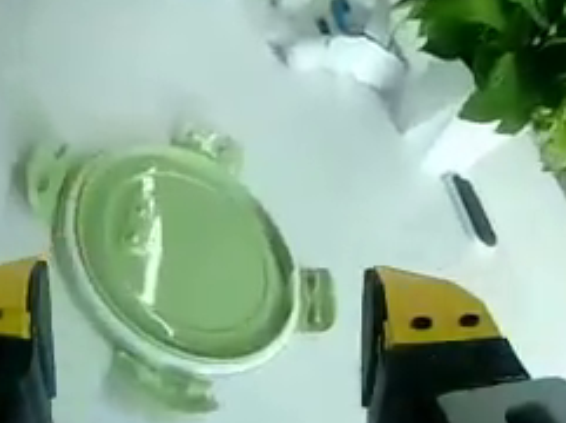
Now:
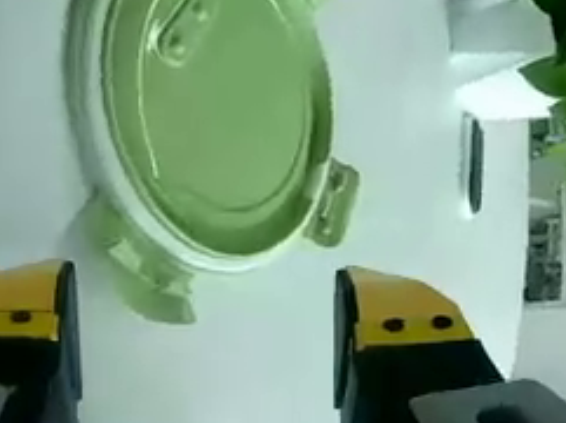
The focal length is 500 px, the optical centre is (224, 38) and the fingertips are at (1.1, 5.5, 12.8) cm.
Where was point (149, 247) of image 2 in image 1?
[163, 368]
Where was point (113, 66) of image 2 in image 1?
[94, 268]
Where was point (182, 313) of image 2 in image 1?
[206, 404]
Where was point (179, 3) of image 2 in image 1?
[125, 211]
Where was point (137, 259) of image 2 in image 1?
[156, 378]
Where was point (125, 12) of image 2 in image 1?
[88, 231]
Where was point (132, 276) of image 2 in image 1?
[158, 390]
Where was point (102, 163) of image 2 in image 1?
[111, 329]
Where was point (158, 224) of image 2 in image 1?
[167, 354]
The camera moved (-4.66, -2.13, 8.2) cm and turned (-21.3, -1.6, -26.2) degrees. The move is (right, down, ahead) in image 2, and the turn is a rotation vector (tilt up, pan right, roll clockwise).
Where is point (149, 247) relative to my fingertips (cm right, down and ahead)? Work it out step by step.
Match in image 1: (163, 368)
Lens distortion: too large to triangulate
Depth ≈ 16.6 cm
Right of the camera ≈ -2.7 cm
Down from the camera ≈ 7.5 cm
From the fingertips = (right, down, depth) − fingertips = (-2.7, 7.5, 16.6) − (1.1, 5.5, 12.8) = (-3.8, 2.0, 3.8) cm
Is that point where the fingertips would close? no
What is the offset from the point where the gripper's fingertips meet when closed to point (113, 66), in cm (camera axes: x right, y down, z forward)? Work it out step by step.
Match in image 1: (94, 268)
Lens distortion: too large to triangulate
Depth ≈ 17.0 cm
Right of the camera = (x − centre x) × depth ÷ focal length = (113 − 224) × 17.0 ÷ 500 = -3.8 cm
Down from the camera = (y − centre y) × depth ÷ focal length = (66 − 38) × 17.0 ÷ 500 = 1.0 cm
From the fingertips = (right, down, depth) − fingertips = (-3.8, 1.0, 17.0) − (1.1, 5.5, 12.8) = (-4.9, -4.5, 4.2) cm
Is that point where the fingertips would close? no
